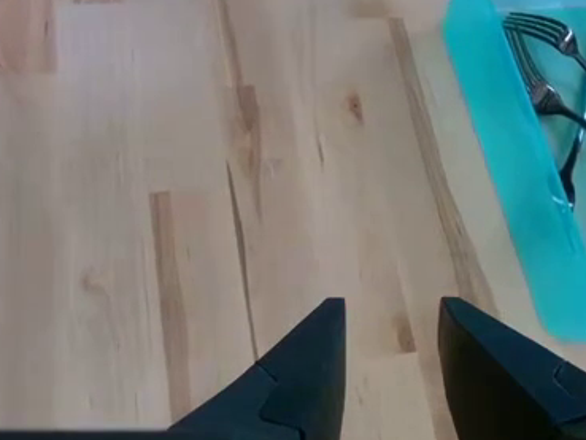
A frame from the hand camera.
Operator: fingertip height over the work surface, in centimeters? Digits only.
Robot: 17
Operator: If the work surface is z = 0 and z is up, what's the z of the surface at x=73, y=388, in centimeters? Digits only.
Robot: 0
